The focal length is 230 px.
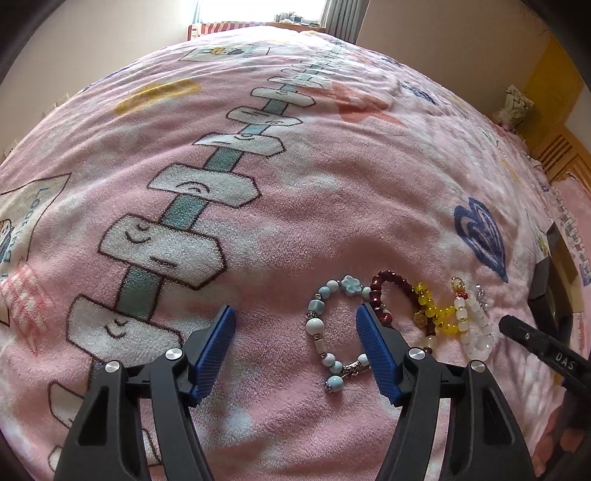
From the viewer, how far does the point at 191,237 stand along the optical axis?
0.416ft

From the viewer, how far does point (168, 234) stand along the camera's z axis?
0.407ft

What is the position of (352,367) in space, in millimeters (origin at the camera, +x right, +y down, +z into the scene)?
(34, 67, 120)

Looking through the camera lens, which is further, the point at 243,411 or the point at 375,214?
the point at 375,214

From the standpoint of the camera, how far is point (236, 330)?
113 millimetres

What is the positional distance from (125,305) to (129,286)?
0.011 meters

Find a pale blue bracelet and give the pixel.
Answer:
(320, 335)

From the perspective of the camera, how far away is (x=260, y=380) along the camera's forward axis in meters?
0.107

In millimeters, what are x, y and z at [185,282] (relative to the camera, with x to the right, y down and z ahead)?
(-60, 15, 115)

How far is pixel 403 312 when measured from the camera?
5.76 inches

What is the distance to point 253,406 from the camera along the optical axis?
98mm

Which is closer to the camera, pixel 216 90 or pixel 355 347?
pixel 355 347

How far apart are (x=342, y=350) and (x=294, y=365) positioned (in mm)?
30

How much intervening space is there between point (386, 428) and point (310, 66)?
1.785ft

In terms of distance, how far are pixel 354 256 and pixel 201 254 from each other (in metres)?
0.099

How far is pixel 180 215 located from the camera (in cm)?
13.3

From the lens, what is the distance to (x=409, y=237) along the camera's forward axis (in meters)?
0.173

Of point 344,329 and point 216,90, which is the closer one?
point 344,329

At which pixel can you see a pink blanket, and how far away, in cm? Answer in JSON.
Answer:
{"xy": [295, 221], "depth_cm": 15.4}
